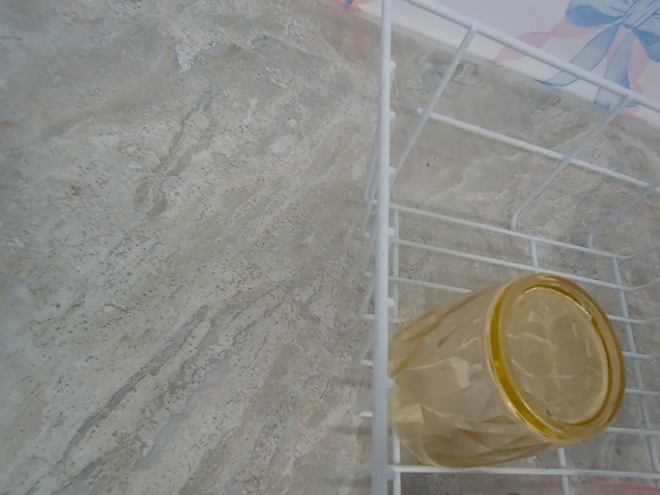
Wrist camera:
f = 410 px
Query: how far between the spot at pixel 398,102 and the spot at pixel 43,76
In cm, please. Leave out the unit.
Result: 24.1
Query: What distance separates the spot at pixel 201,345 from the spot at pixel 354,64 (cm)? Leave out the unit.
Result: 24.2
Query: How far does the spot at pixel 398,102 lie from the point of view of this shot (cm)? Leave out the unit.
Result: 34.6
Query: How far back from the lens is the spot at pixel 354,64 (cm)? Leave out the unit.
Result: 34.7
